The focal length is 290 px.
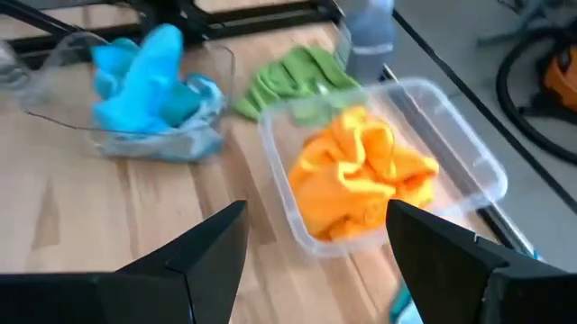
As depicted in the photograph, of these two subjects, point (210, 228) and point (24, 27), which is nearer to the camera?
point (210, 228)

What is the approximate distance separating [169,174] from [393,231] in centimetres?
41.8

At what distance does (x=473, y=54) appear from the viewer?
2082 millimetres

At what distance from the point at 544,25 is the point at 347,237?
118.34 inches

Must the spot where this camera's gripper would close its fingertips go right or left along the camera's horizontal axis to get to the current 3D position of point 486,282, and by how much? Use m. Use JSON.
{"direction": "right", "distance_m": 0.028}

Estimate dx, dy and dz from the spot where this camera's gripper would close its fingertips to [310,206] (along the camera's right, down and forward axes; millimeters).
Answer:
(9, 36, 243)

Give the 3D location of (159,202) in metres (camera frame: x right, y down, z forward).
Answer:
(-0.198, 0.061, 0.425)

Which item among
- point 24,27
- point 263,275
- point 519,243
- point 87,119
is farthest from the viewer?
point 24,27

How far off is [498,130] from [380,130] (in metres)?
1.758

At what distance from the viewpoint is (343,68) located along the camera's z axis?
54.7 cm

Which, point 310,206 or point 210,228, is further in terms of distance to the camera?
point 310,206

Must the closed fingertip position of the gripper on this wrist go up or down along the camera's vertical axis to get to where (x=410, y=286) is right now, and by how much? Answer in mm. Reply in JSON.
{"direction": "down", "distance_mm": 20}

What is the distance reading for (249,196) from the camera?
17.58 inches

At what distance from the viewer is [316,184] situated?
13.58 inches

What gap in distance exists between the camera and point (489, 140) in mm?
1671

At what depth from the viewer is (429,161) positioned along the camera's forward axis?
0.348m

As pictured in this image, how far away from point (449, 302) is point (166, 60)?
462mm

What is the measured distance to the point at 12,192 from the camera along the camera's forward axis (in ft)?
1.349

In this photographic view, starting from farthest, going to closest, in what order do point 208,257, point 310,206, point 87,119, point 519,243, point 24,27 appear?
point 24,27 > point 87,119 > point 519,243 > point 310,206 > point 208,257

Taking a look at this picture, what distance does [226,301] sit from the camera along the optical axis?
0.081 m

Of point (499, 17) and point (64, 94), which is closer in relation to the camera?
point (64, 94)

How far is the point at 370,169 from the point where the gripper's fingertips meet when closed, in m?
0.264

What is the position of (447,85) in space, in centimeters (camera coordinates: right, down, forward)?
(99.3, -49.0, 187.9)

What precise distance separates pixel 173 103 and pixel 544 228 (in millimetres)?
1762

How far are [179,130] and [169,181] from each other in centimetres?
8.2

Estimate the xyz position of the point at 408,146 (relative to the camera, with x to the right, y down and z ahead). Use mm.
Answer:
(207, -28, 526)

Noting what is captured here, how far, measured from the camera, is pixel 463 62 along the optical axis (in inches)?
79.61
